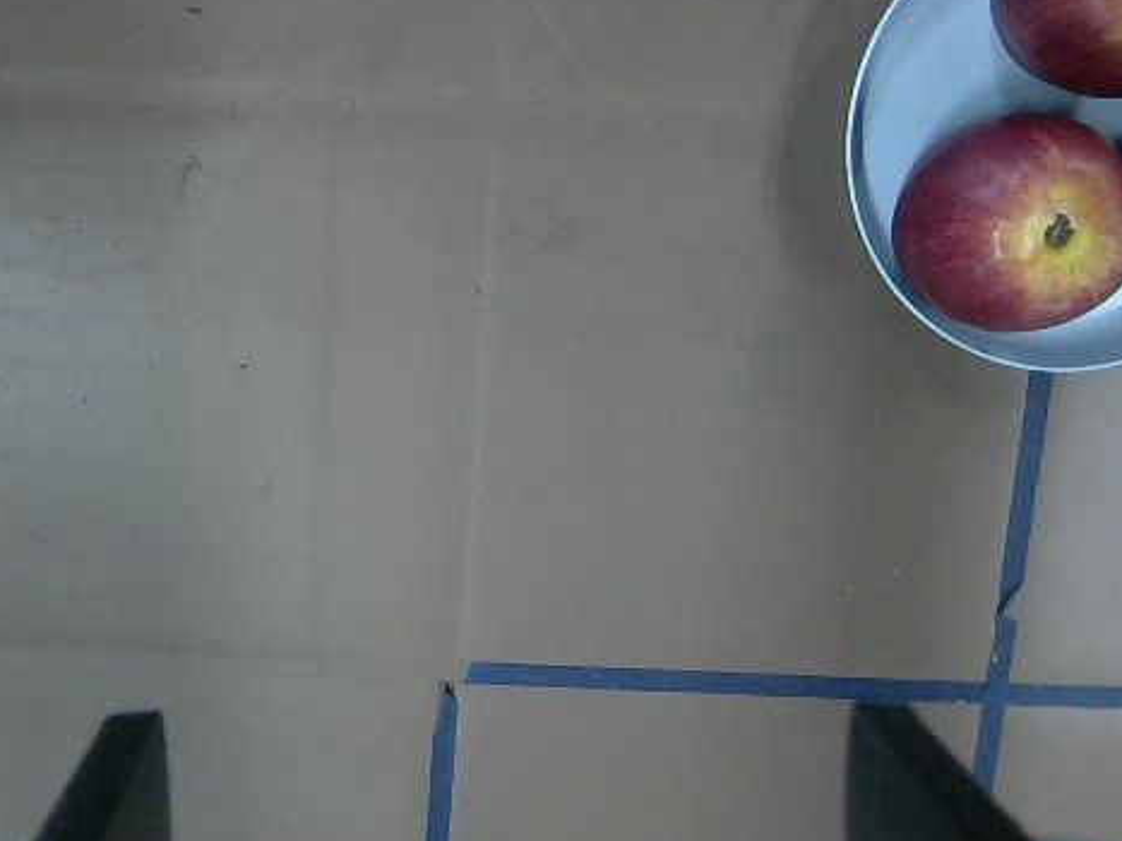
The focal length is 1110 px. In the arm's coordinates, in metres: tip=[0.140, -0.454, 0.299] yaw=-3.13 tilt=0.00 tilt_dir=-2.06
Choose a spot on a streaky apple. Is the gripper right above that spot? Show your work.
Streaky apple: pixel (1019, 217)
Where the gripper would land: (450, 406)
Error right in the image ≈ 0.196 m
Error up in the image ≈ 0.075 m
Image right, in the arm's axes = (cos(yaw), sin(yaw)) = (cos(-3.13), sin(-3.13)) = (-1.000, -0.012)
Image up, in the arm's axes = (-sin(yaw), cos(yaw)) = (0.012, -1.000)
Move = error right * image right + error up * image up = 0.196 * (-1.000, -0.012) + 0.075 * (0.012, -1.000) = (-0.195, -0.077) m
Target = tip + move = (0.140, -0.454) + (-0.195, -0.077) = (-0.055, -0.531) m
Length of the move = sqrt((-0.195)^2 + (-0.077)^2) = 0.210 m
Lined up (within 0.02 m)? 0.210 >= 0.02, so no
